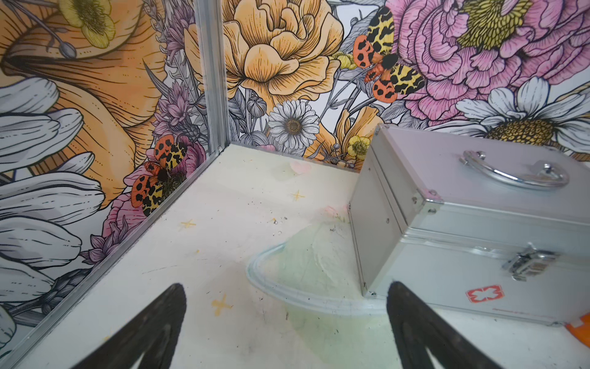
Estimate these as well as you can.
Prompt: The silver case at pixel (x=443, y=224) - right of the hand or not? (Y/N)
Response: Y.

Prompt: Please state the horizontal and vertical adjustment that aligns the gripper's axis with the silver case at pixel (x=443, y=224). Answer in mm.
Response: right 141, down 31

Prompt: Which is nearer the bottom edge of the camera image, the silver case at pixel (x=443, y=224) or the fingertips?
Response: The fingertips.

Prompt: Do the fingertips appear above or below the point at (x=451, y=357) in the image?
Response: Above.

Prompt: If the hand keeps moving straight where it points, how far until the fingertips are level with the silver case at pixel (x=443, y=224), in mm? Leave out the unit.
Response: 85

